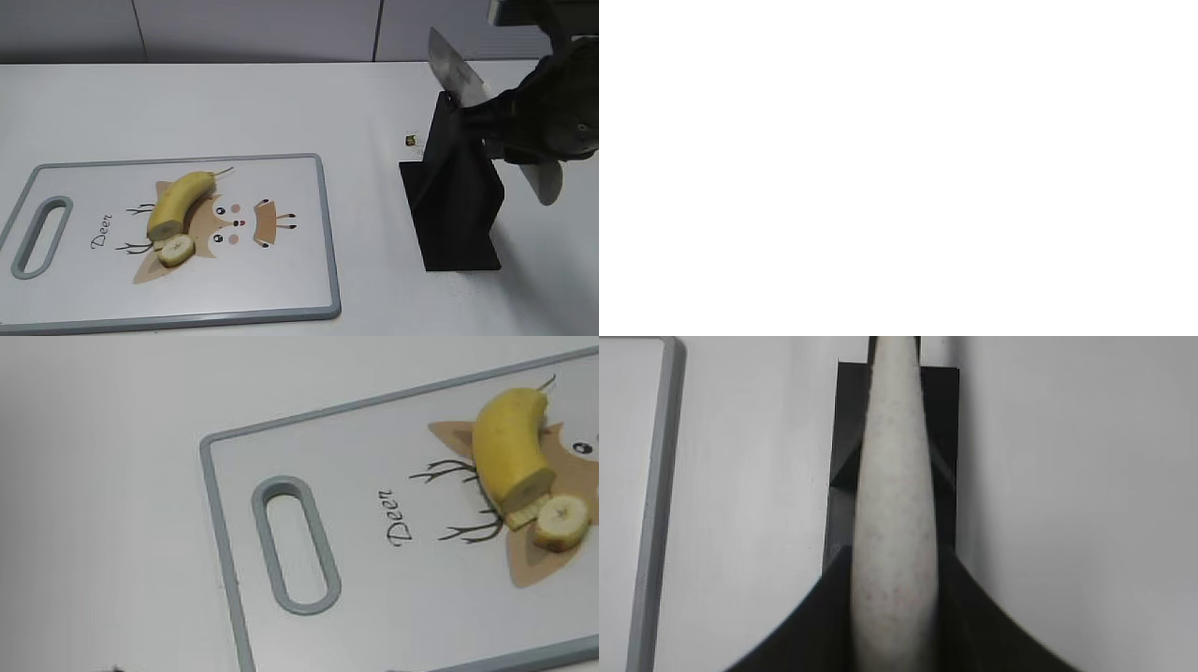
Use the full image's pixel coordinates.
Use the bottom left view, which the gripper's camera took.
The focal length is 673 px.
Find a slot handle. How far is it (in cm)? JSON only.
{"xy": [297, 545], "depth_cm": 40.8}
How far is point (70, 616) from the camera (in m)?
0.400
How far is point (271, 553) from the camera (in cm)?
40.5
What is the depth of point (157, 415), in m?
0.503
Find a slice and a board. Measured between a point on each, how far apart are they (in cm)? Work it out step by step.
Slice: at (560, 522), depth: about 37.7 cm
Board: at (412, 606), depth: about 36.8 cm
Difference in the image plane: about 9.5 cm
Depth difference = 37.7 - 36.8 = 0.9 cm
Distance = sqrt(difference in the image plane^2 + depth difference^2) = sqrt(9.5^2 + 0.9^2) = 9.5 cm
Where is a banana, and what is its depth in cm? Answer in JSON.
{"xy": [518, 449], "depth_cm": 39.1}
